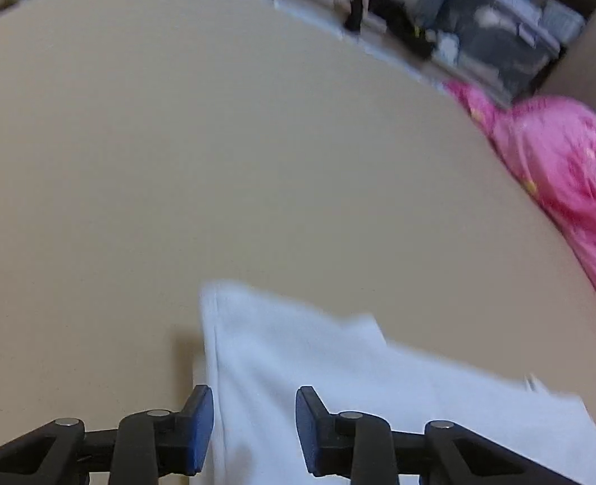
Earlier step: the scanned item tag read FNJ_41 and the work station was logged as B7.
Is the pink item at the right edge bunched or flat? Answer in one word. Bunched
Camera-to-tan worktop at (44, 188) range? about 29.0 centimeters
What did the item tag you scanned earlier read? FNJ_41
Depth of pixel (9, 112) from the viewer? about 33.5 centimeters
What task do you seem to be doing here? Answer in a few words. Handling or folding white cloth
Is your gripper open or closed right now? Open, with fingers apart
